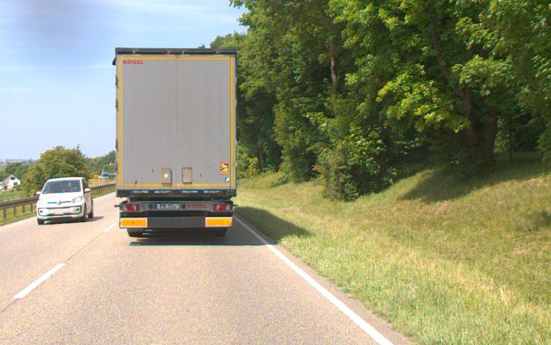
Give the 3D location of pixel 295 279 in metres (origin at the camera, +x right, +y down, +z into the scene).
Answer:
(0.28, 1.47, 12.23)

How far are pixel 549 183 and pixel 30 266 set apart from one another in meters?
14.8

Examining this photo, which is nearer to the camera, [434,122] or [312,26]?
[434,122]

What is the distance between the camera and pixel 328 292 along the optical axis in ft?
36.0

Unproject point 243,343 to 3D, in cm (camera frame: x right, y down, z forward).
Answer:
(-29, 148, 763)

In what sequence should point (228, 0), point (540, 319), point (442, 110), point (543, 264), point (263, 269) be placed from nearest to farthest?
point (540, 319) → point (263, 269) → point (543, 264) → point (442, 110) → point (228, 0)

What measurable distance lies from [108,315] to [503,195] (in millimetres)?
17591

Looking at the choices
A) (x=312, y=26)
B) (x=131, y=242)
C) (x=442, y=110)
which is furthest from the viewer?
(x=312, y=26)

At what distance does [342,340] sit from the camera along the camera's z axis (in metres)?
7.82

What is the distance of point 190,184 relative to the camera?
16.9 metres

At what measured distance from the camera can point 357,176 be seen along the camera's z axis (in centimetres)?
3685

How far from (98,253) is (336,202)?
819 inches

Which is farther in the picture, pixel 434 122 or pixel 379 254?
pixel 434 122

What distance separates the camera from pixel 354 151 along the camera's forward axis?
3641 cm

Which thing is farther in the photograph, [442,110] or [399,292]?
[442,110]

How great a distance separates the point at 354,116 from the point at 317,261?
23.0 meters

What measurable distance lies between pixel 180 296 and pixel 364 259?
4.34m

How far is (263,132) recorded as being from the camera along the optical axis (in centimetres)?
7754

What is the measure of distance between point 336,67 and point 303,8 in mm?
3245

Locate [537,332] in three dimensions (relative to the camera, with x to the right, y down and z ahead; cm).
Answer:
(247, 145, 819)

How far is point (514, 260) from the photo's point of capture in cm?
1559

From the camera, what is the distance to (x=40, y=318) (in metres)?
8.69

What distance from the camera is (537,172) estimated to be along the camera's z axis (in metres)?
26.1
